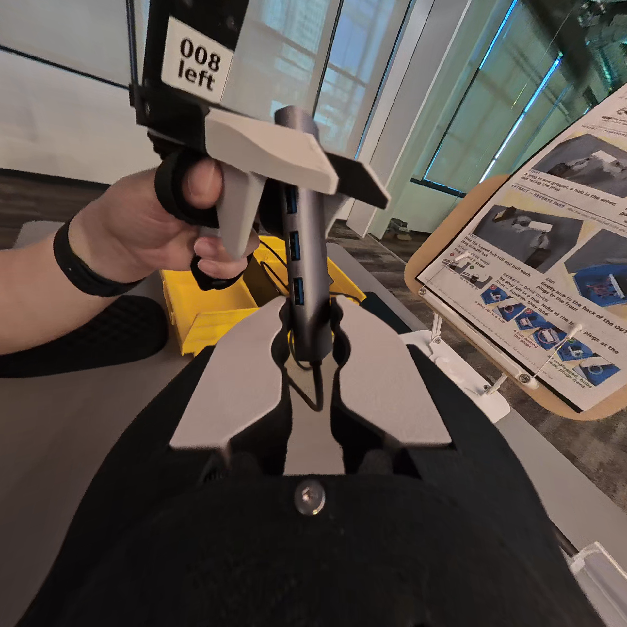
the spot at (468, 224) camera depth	0.45m
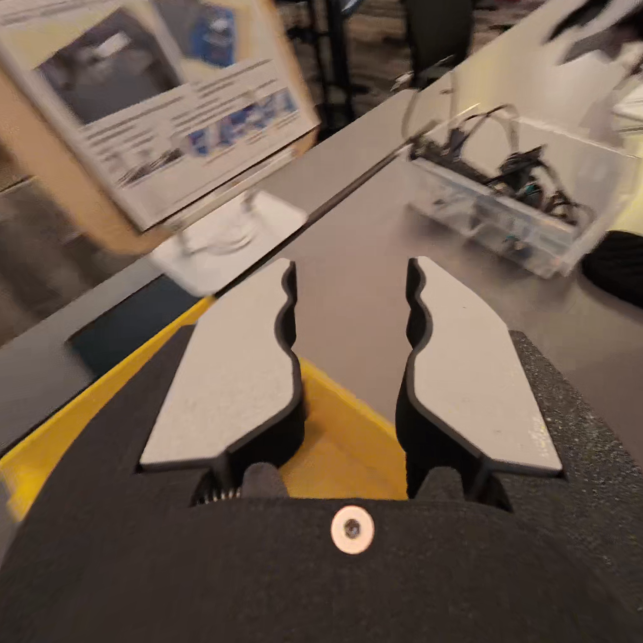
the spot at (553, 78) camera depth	0.86m
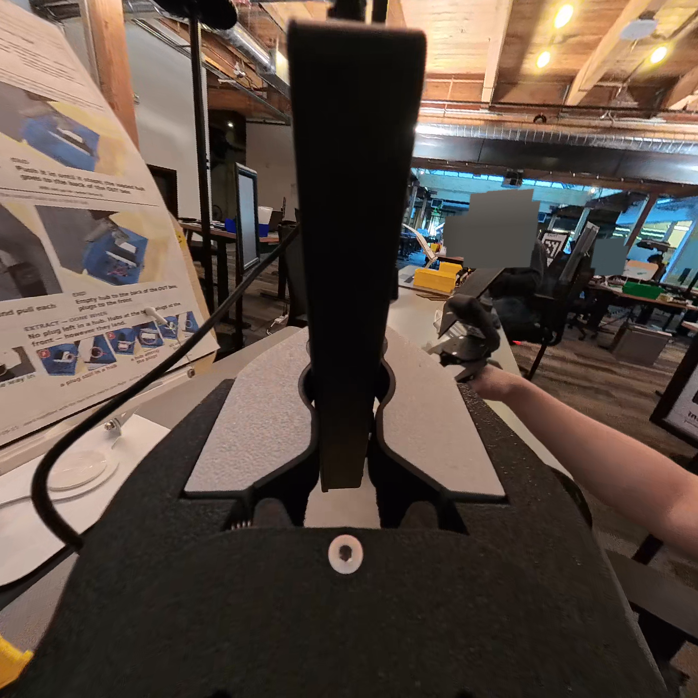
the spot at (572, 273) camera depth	1.64m
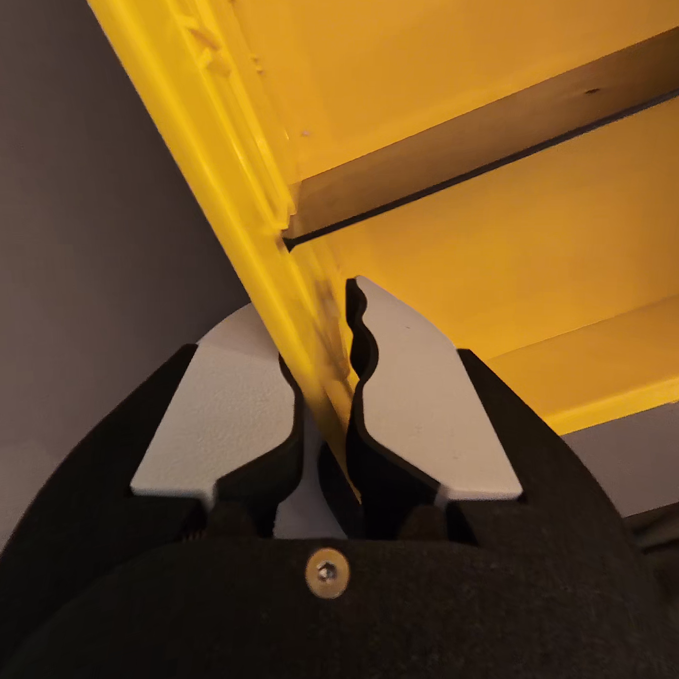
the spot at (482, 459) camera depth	0.07m
